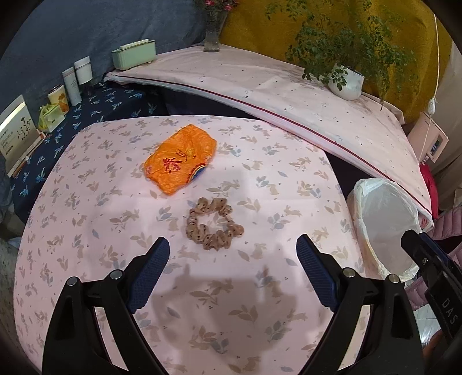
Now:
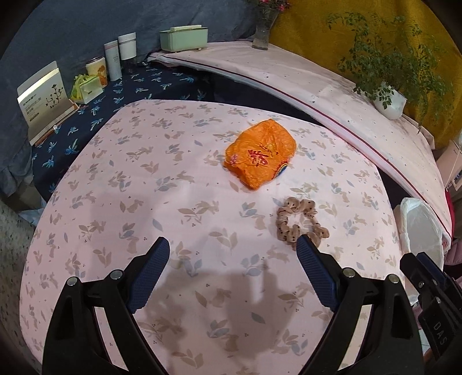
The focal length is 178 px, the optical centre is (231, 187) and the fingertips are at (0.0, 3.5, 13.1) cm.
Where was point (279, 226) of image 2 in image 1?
[187, 227]
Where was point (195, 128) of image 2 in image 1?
[129, 145]
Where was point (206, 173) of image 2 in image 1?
[131, 185]
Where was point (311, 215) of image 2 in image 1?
[224, 213]
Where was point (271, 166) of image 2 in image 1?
[184, 170]
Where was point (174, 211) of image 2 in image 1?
[106, 221]
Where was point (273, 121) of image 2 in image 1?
[192, 125]
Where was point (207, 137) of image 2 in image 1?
[137, 152]
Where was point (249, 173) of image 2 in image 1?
[162, 181]
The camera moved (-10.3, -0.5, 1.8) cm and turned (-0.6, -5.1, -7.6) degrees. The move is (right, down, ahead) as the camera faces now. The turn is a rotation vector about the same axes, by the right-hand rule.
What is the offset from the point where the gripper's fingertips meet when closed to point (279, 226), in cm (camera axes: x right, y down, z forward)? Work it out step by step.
In image 1: (187, 227)
Lens distortion: small
Corrected for the turn = (187, 227) rotated by (0.6, 5.1, 7.6) degrees = (199, 219)
Disparity in x = 199 - 279 = -80 px
Pixels from centre = 199 - 231 = -32 px
Depth = (focal length * move right - pixels from centre * move ahead) / disparity = (178 * (-10.3) - (-32) * 1.8) / (-80) = (-1833.4 - (-57.6)) / (-80) = -1775.8 / (-80) = 22.2 cm
Right of the camera ~ 6.3 cm
Down from the camera ~ 5.1 cm
Offset = (right, down, depth) - fingertips = (6.3, 5.1, 22.2) - (0.0, 3.5, 13.1) = (6.3, 1.6, 9.1) cm
Would closing now pinch that exact spot? no
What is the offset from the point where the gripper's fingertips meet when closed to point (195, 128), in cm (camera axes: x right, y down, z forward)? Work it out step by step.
In image 1: (129, 145)
Lens distortion: too large to triangulate
Depth ~ 32.3 cm
Right of the camera ~ -6.9 cm
Down from the camera ~ -11.3 cm
Offset = (right, down, depth) - fingertips = (-6.9, -11.3, 32.3) - (0.0, 3.5, 13.1) = (-6.9, -14.8, 19.2) cm
Would closing now pinch that exact spot? no
